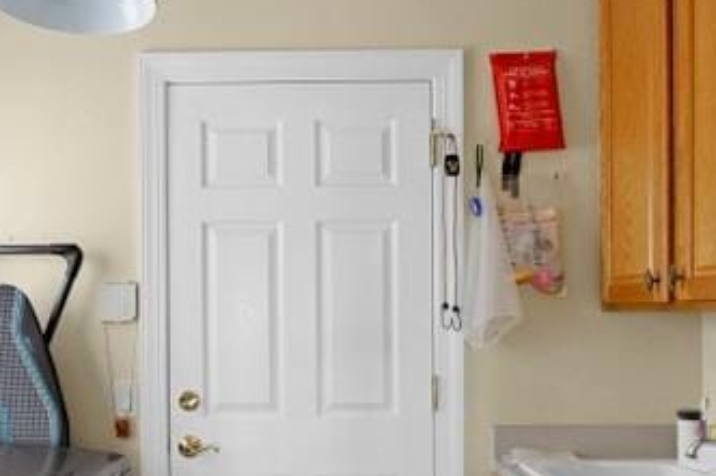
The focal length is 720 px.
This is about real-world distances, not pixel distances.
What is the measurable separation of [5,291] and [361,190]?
3.56 ft

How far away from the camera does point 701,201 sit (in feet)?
5.65

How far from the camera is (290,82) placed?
221 cm

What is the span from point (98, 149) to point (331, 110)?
72 centimetres

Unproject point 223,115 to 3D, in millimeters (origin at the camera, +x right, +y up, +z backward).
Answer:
(-414, 367, -2193)

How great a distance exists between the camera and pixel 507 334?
2.22 meters

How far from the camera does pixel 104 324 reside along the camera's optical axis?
6.90 feet

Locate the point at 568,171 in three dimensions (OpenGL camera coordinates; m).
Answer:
(0.62, 0.19, -2.26)

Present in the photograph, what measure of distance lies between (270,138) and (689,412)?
57.1 inches

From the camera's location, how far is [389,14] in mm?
2270

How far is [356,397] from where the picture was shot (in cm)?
215

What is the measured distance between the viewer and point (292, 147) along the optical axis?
2.20 metres

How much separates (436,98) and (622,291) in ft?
2.56

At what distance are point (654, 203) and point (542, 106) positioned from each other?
1.60 ft

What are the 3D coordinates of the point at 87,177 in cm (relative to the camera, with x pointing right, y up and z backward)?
(-83, 18, -215)

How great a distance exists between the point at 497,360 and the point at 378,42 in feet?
3.38

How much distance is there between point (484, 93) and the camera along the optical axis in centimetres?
227

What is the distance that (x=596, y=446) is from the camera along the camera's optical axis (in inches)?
86.5
